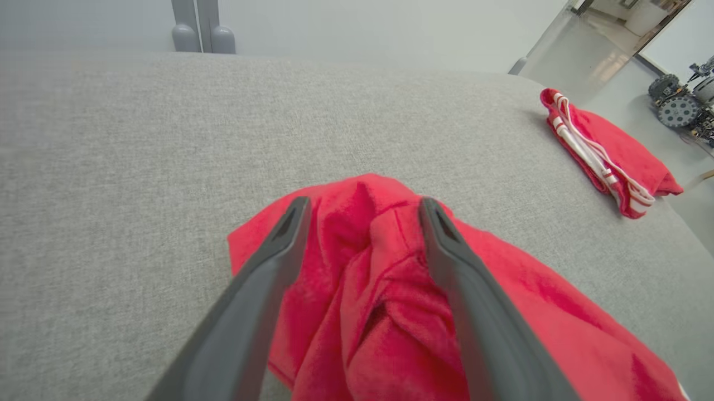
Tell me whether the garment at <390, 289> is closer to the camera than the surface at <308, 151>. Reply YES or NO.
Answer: YES.
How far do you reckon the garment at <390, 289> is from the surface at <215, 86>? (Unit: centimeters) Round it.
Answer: Just about 22 centimeters.
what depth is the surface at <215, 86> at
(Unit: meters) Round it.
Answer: Roughly 0.23 meters from the viewpoint.
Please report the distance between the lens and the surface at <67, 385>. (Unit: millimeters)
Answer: The depth is 101 millimeters.
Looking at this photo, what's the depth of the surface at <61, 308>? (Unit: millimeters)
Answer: About 114 millimeters from the camera.
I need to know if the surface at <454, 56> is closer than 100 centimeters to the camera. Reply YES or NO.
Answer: YES.
